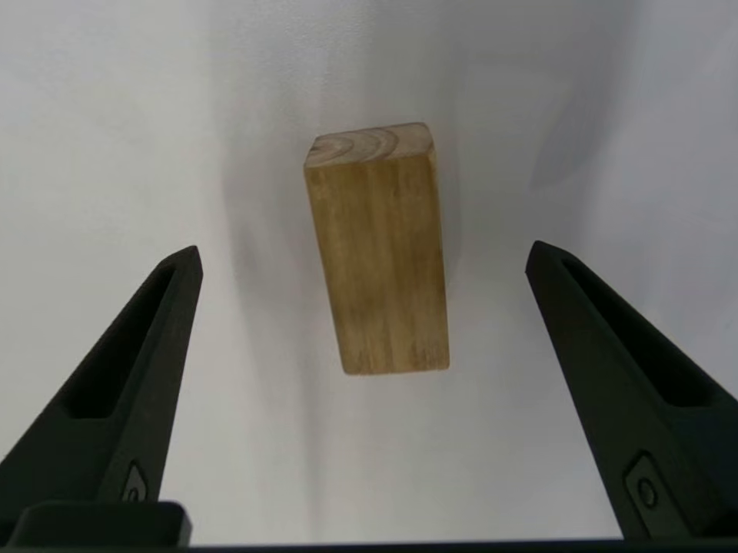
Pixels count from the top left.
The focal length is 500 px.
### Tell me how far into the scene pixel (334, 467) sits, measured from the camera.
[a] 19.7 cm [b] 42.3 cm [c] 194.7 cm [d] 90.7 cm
a

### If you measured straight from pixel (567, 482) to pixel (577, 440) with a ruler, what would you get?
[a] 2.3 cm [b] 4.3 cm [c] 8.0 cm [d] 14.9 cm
a

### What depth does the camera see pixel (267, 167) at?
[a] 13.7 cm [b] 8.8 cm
a

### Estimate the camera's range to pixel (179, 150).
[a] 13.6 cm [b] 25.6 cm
a

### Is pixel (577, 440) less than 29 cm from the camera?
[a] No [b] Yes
b

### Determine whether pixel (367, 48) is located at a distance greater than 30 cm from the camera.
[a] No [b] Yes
a

